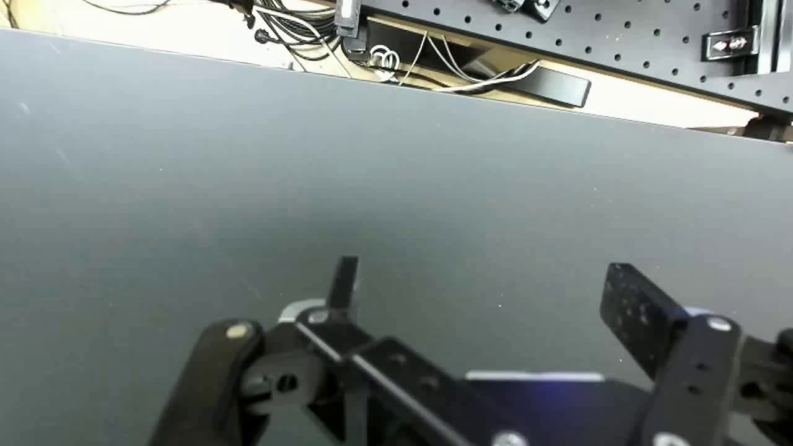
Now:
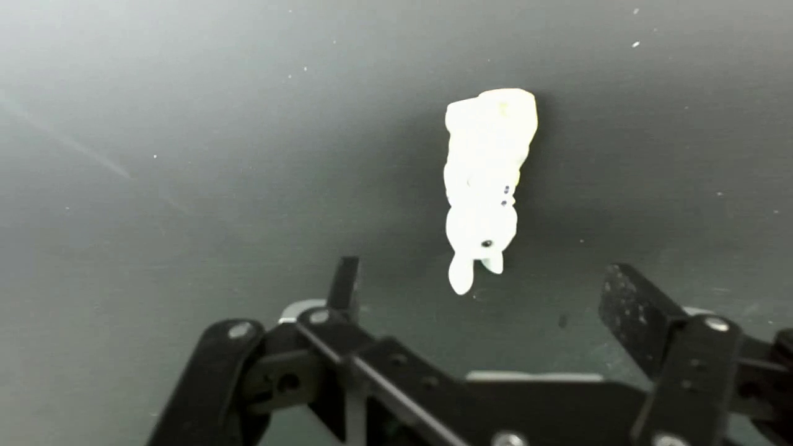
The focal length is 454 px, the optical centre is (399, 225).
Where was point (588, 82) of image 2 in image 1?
[484, 313]
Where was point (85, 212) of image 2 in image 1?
[228, 310]
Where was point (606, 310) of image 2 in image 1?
on the gripper
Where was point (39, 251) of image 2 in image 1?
[185, 324]
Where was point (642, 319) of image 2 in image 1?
on the gripper
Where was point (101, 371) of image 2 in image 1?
hidden
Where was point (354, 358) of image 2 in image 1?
on the gripper
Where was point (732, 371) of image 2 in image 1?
on the gripper
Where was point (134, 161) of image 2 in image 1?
[271, 293]
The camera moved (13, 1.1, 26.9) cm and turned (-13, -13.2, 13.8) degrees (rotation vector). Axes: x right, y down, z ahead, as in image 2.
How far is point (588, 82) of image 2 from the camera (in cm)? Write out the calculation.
Match in image 1: (484, 313)
Lens distortion: small
Without the rotation = (484, 313) rotated by (13, 13.2, -13.8) degrees = (604, 175)
Parallax in y = 175 - 82 = 93 px
Pixels from centre = 175 - 225 = -50 px
Depth = (focal length * move down - pixels from centre * move ahead) / parallax = (454 * 1.1 - (-50) * 26.9) / 93 = (499.4 - (-1345)) / 93 = 1844.4 / 93 = 19.8 cm
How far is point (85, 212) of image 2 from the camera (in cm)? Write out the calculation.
Match in image 1: (228, 310)
Lens distortion: small
Without the rotation = (228, 310) rotated by (13, 13.2, -13.8) degrees = (353, 228)
Parallax in x = 353 - 85 = 268 px
Pixels from centre = 353 - 399 = -46 px
Depth = (focal length * move right - pixels from centre * move ahead) / parallax = (454 * 13 - (-46) * 26.9) / 268 = (5902 - (-1237.4)) / 268 = 7139.4 / 268 = 26.6 cm
